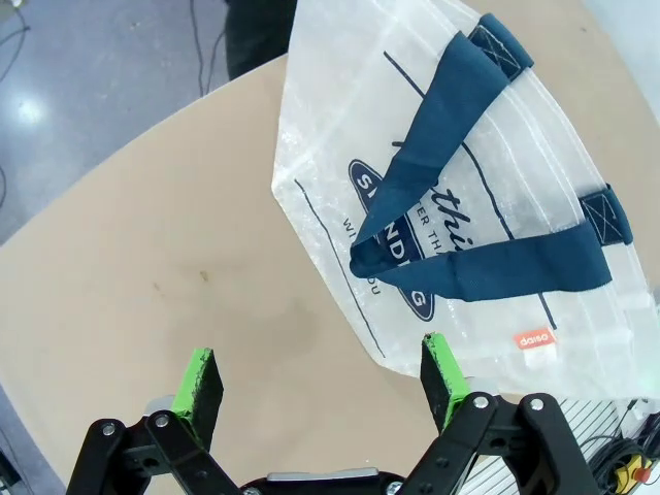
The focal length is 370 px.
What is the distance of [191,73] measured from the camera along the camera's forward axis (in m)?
1.321

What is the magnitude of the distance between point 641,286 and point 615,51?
2.062ft

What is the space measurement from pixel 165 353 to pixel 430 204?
0.332 meters

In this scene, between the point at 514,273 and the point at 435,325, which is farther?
the point at 435,325

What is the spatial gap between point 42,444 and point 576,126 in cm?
92.3

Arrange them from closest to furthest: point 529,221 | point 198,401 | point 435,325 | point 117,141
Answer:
point 198,401
point 529,221
point 435,325
point 117,141

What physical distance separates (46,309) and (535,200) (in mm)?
526

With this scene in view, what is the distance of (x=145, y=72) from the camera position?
129.8cm

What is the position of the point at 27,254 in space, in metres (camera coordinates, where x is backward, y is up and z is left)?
(-0.380, -0.002, 0.400)

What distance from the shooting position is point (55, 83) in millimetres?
1247

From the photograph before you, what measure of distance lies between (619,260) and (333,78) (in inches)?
9.11

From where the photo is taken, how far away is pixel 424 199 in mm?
266

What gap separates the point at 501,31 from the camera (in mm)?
161

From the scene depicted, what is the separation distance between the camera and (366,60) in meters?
0.224

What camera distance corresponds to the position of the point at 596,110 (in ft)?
1.531

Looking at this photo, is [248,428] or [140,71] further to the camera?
[140,71]

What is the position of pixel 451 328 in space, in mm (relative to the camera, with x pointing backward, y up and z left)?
(-283, -60, -96)

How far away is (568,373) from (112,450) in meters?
0.263

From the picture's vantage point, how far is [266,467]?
0.402m

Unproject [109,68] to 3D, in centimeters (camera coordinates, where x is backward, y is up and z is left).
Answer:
(-127.9, 79.3, 94.8)

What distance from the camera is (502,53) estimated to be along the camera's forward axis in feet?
0.536

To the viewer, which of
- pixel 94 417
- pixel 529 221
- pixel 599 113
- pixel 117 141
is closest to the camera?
pixel 529 221

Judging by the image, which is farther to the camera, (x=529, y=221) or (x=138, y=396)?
(x=138, y=396)
